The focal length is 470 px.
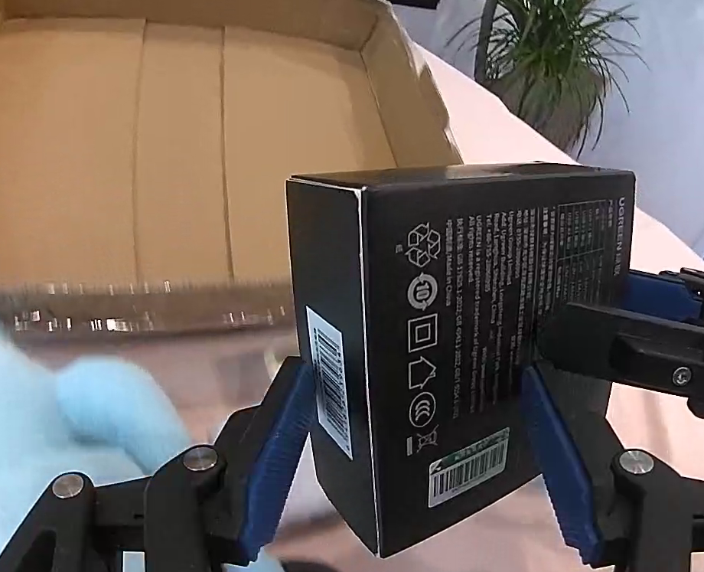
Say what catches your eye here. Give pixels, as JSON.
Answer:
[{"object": "pale-blue plush toy", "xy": [21, 463]}]

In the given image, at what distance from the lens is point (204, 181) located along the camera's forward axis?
0.372 meters

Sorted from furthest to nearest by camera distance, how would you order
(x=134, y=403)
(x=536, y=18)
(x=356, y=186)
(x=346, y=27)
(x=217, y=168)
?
1. (x=536, y=18)
2. (x=346, y=27)
3. (x=217, y=168)
4. (x=134, y=403)
5. (x=356, y=186)

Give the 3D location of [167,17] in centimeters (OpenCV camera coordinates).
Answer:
(-20.2, -27.3, 41.2)

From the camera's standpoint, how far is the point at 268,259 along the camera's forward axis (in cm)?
37.1

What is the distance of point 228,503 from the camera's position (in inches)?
2.99

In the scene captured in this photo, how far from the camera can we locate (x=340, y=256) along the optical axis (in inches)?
4.20

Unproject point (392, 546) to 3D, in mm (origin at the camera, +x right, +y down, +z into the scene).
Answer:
(10, 77, 124)

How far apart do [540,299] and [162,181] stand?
32.2cm

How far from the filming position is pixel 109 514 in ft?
0.236

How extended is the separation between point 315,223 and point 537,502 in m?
0.277

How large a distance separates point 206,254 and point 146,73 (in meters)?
0.203

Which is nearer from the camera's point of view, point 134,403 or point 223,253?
point 134,403

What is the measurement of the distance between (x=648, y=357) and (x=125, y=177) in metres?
0.369

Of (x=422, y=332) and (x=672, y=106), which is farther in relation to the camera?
(x=672, y=106)

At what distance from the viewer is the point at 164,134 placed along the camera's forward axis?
1.230ft

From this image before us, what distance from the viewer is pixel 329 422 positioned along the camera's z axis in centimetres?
12.9

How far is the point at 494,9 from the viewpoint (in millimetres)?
1580
